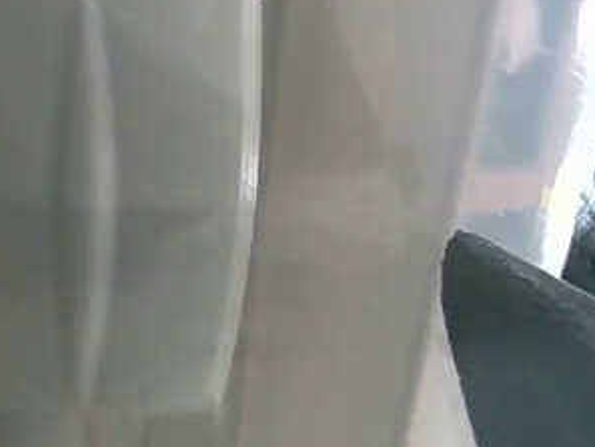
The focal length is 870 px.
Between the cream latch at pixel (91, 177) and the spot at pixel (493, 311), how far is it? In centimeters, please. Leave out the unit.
7.0

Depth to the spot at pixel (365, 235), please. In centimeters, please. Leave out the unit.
20.3

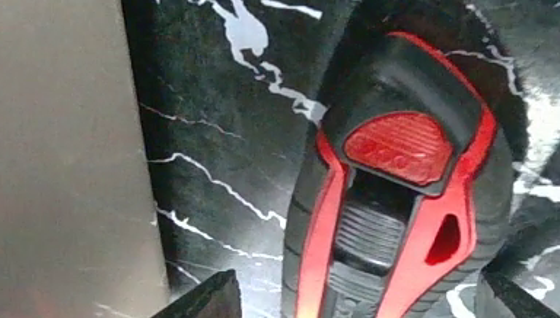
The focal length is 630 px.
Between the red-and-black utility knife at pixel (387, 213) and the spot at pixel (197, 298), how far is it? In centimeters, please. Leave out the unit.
4.1

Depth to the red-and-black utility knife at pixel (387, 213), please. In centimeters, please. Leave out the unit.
11.3

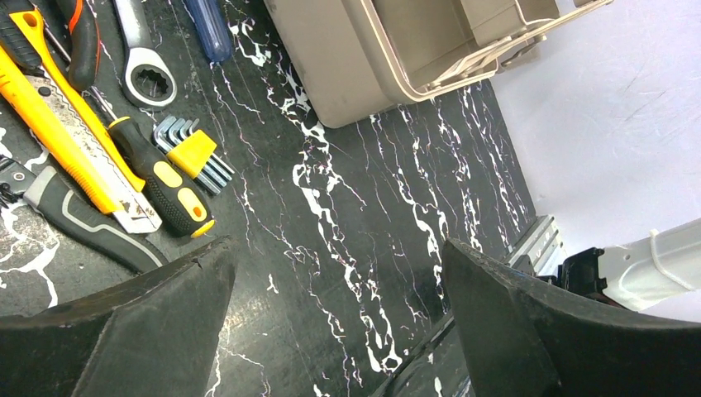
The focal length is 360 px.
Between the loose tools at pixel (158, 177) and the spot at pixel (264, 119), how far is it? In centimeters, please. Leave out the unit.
11.4

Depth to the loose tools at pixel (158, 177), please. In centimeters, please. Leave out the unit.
21.4

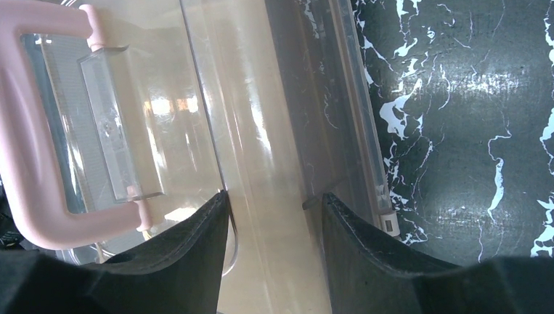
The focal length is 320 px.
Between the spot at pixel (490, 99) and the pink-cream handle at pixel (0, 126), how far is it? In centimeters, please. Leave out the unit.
34.5

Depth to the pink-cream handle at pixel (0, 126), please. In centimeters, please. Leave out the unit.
15.4

